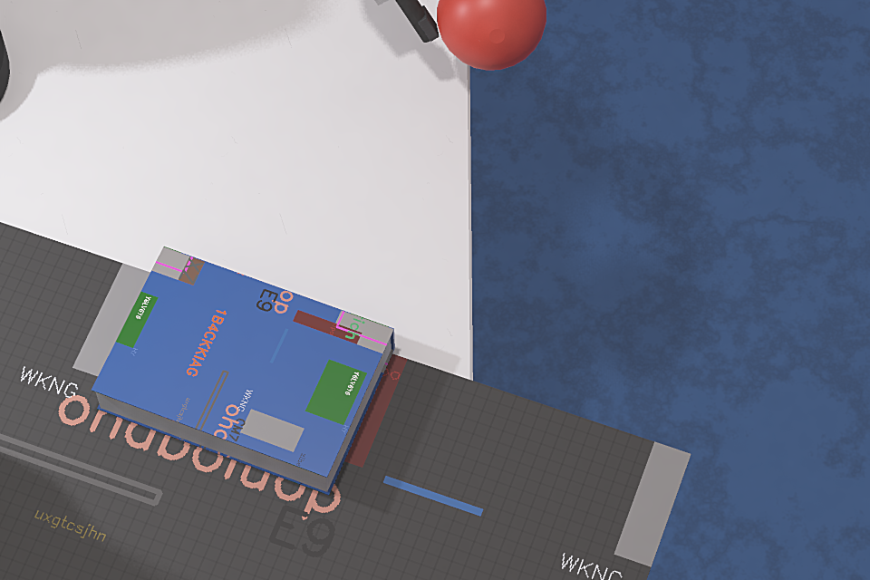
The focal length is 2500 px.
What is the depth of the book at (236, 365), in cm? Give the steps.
Real span ≈ 17.7 cm
Opposite edges: (124, 324), (365, 413)
Span in the image = √((365 - 124)² + (413 - 324)²) = 257 px
Distance = focal length · real span / span in the image = 2500 · 17.7 / 257 = 172.2 cm
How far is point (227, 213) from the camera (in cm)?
180.0
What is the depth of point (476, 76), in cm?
277.0
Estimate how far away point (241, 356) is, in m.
1.71
